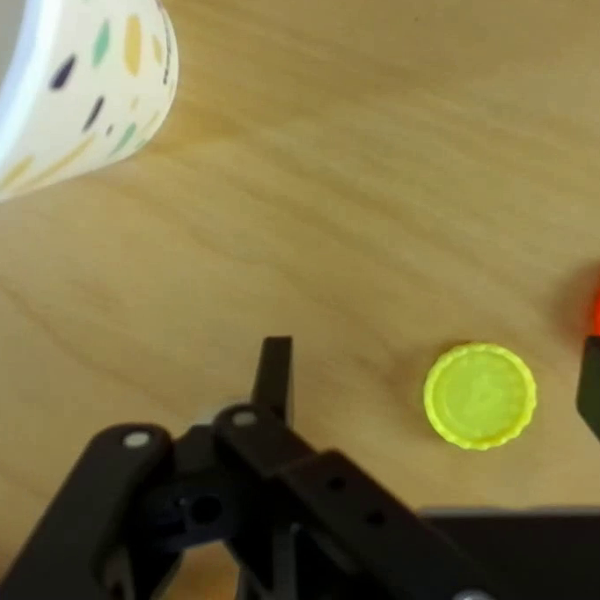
the yellow disc_width = 3 cm
